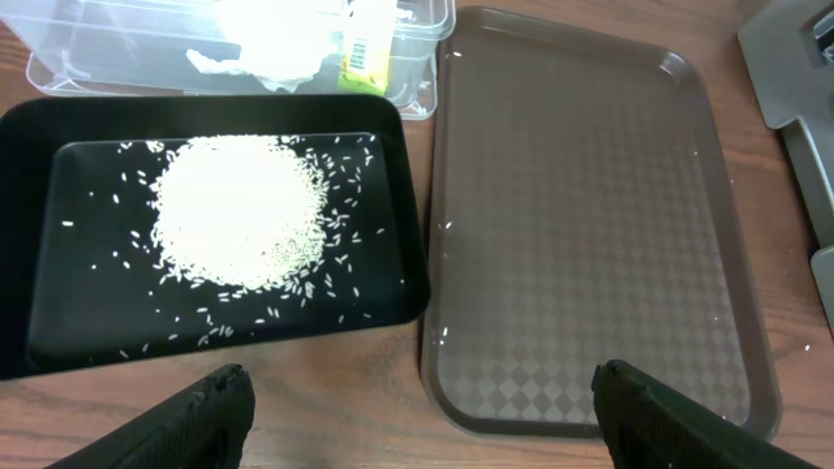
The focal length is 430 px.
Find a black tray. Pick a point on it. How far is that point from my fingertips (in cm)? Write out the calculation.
Where the fingertips would meet: pixel (415, 385), depth ≈ 9.5 cm
Black tray: pixel (82, 318), depth ≈ 27.8 cm
Forward = object depth - fingertip depth = 27.8 - 9.5 = 18.3 cm
Right of the fingertips ≈ -22.3 cm
Down from the fingertips ≈ 2.1 cm
Straight-line distance = √(forward² + right² + down²) = √(18.3² + (-22.3)² + 2.1²) = 28.9 cm
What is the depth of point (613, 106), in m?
0.443
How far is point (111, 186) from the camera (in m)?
0.312
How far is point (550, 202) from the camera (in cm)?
38.4
